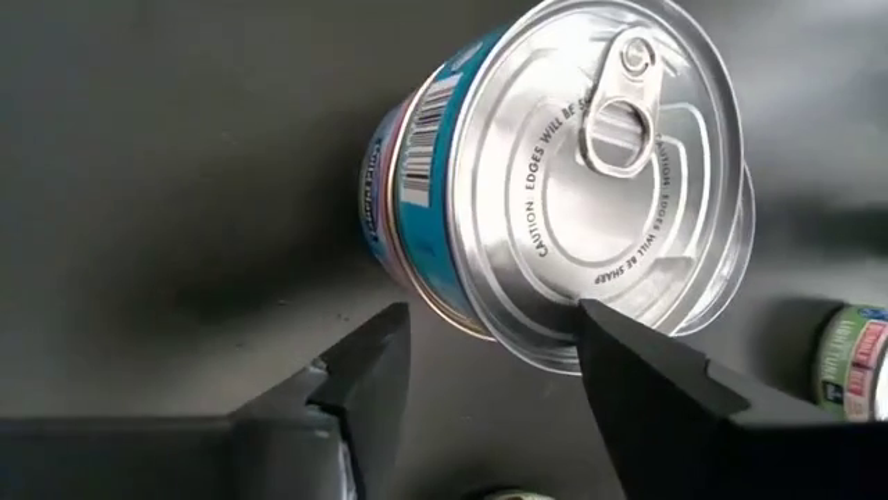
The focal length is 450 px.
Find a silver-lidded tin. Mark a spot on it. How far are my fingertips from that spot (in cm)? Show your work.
Where the fingertips would meet: pixel (485, 327), depth ≈ 10.9 cm
Silver-lidded tin: pixel (572, 186), depth ≈ 9.7 cm
Forward = object depth - fingertip depth = 9.7 - 10.9 = -1.2 cm
Right of the fingertips ≈ 1.7 cm
Down from the fingertips ≈ -3.2 cm
Distance = √(forward² + right² + down²) = √((-1.2)² + 1.7² + (-3.2)²) = 3.8 cm
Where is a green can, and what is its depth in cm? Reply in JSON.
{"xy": [852, 396], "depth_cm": 27.2}
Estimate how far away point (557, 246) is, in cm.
9.7
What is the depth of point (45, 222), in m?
0.117
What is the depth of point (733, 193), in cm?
11.7
